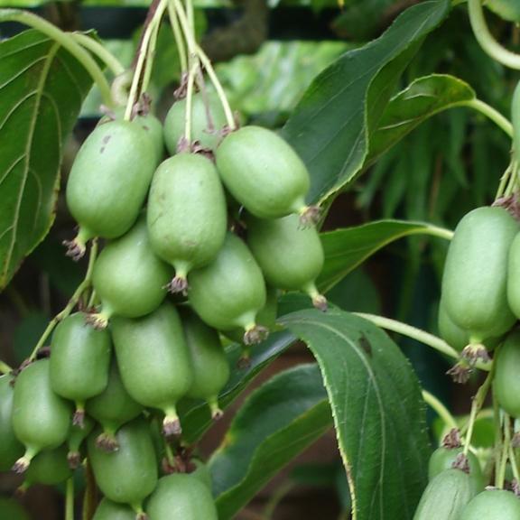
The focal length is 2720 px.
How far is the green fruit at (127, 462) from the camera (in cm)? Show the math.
Edge pixels: (139, 419), (139, 516)
True span ~ 2.5 cm
Span in the image = 516 - 419 = 97 px
Depth = focal length * true span / span in the image = 2720 * 2.5 / 97 = 70.1 cm
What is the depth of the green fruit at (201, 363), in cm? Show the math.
Edge pixels: (183, 306), (216, 419)
True span ~ 3.0 cm
Span in the image = sqrt((216 - 183)**2 + (419 - 306)**2) = 118 px
Depth = focal length * true span / span in the image = 2720 * 3.0 / 118 = 69.2 cm
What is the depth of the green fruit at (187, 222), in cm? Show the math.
Edge pixels: (184, 151), (184, 292)
True span ~ 3.4 cm
Span in the image = 292 - 151 = 141 px
Depth = focal length * true span / span in the image = 2720 * 3.4 / 141 = 65.6 cm
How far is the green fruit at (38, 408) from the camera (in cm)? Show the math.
Edge pixels: (25, 366), (28, 467)
True span ~ 2.6 cm
Span in the image = sqrt((28 - 25)**2 + (467 - 366)**2) = 101 px
Depth = focal length * true span / span in the image = 2720 * 2.6 / 101 = 70.0 cm
